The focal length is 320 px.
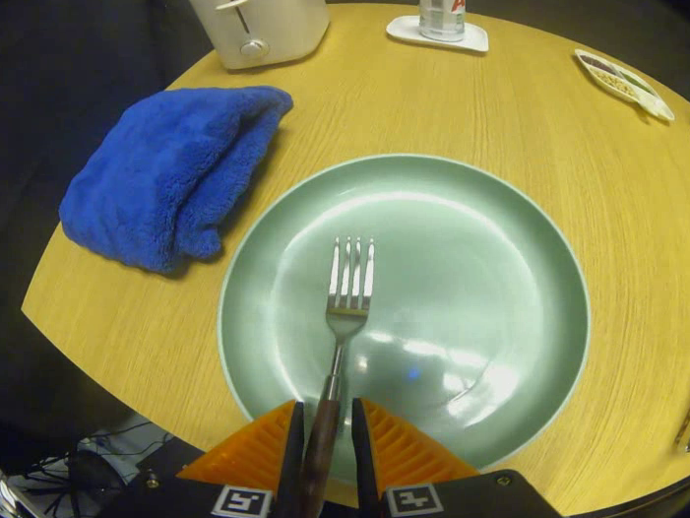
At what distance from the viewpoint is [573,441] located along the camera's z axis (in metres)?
0.12

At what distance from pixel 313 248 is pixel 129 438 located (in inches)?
37.10

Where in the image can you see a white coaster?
(476, 40)

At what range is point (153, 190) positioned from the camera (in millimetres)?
156

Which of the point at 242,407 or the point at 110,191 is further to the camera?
the point at 110,191

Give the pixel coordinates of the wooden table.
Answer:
(638, 208)

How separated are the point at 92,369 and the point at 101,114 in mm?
774

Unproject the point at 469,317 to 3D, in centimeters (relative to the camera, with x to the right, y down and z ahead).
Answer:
(6.6, 3.5, 16.0)

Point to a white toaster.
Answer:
(261, 14)

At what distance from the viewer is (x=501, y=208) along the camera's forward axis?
0.17 metres

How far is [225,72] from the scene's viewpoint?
0.34m

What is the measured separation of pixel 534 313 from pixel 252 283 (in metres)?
0.16

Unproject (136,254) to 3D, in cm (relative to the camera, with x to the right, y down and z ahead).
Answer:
(-12.6, -0.5, 16.7)

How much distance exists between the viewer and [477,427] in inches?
5.07

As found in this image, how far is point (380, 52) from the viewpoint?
0.32m

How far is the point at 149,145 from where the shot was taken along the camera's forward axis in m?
0.18

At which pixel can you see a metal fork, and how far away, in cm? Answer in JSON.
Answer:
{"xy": [349, 291], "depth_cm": 17.1}

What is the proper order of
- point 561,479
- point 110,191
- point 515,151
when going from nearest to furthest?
1. point 561,479
2. point 110,191
3. point 515,151

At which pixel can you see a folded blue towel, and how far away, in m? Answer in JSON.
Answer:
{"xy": [169, 173], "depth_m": 0.160}

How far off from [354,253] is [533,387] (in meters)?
0.13

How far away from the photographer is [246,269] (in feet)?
0.56

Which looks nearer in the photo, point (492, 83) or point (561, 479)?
point (561, 479)

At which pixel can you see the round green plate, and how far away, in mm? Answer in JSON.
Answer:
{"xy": [530, 237], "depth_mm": 162}
